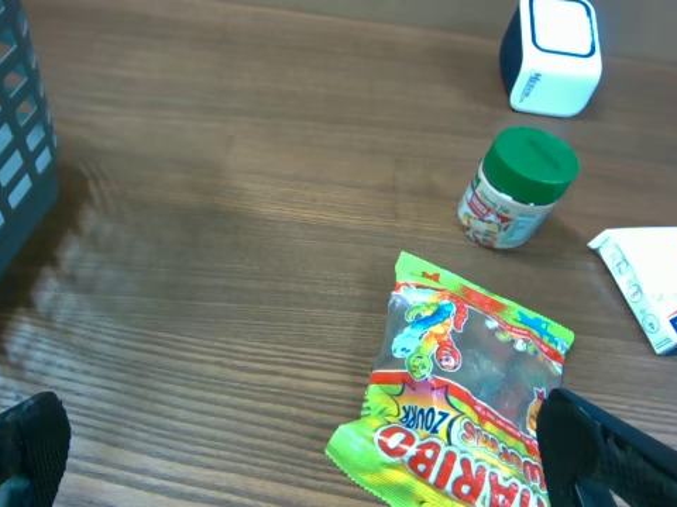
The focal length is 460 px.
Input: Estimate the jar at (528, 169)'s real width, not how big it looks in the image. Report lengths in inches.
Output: 2.5
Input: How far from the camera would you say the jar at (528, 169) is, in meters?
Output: 0.339
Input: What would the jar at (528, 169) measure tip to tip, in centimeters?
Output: 10.2
